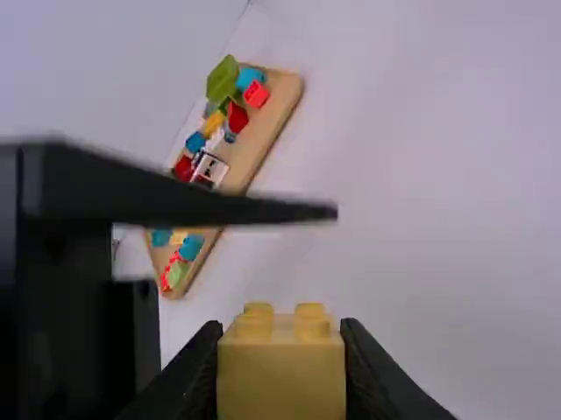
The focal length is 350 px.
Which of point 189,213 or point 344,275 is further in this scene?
point 344,275

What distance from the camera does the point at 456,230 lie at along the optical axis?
0.819 ft

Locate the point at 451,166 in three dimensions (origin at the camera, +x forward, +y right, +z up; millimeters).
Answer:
(269, 134, 37)

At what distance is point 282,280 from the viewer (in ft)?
1.189

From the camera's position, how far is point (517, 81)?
0.254 m

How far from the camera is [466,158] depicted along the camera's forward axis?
26.2 cm

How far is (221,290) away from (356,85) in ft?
0.972

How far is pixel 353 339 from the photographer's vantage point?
7.9 cm

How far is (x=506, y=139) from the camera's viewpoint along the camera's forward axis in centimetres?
24.6

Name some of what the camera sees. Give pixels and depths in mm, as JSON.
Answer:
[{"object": "yellow block", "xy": [280, 382], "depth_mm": 81}]

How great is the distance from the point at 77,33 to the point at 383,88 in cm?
58.9

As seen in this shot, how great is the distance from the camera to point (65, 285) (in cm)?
9.3

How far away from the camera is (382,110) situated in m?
0.344

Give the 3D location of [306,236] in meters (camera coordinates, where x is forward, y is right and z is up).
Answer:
(0.360, 0.026, -0.024)

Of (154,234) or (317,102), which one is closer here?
(317,102)

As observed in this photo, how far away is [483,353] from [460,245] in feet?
0.237

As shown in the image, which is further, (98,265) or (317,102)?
(317,102)

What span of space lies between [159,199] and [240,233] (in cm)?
36.5
